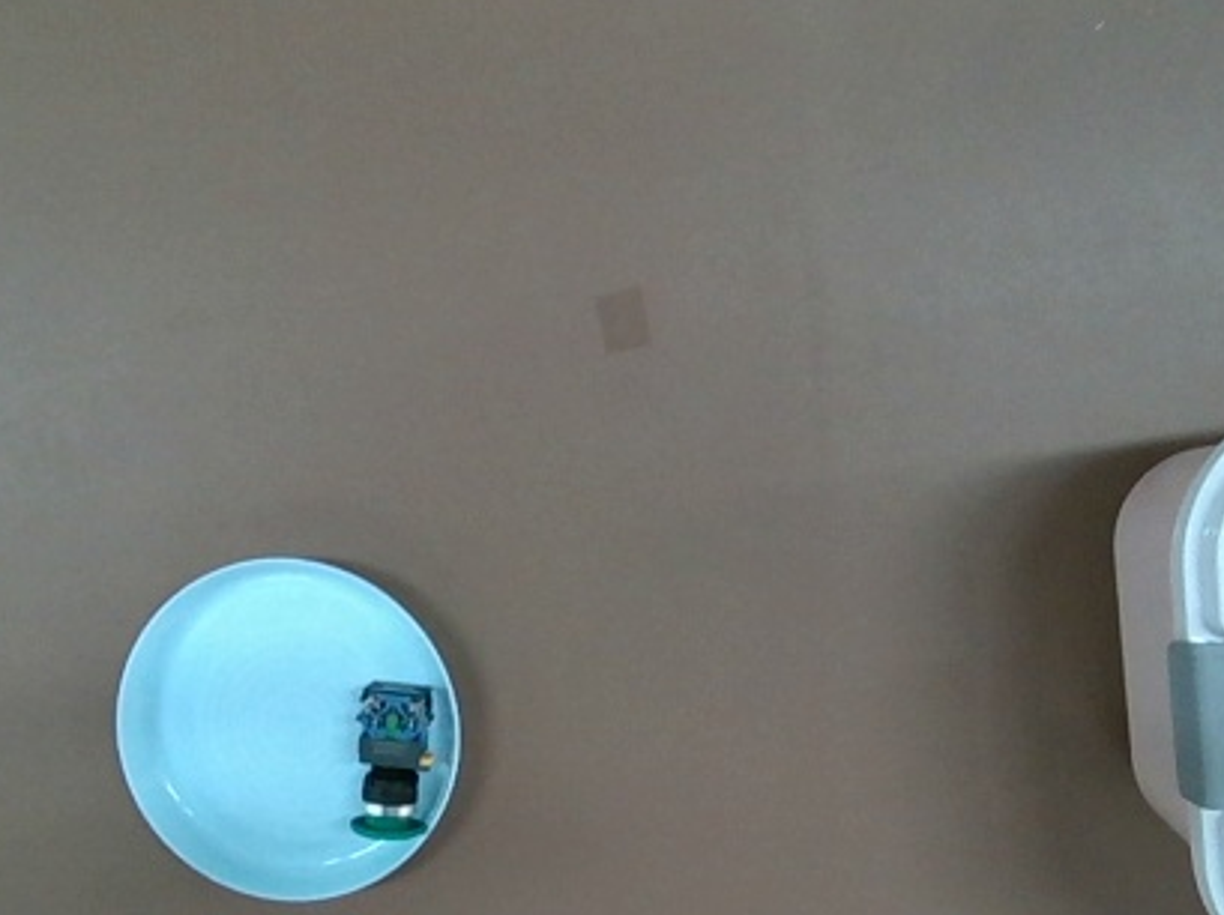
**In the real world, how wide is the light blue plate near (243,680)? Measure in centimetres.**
18.3cm.

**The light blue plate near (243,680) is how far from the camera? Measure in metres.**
0.625m.

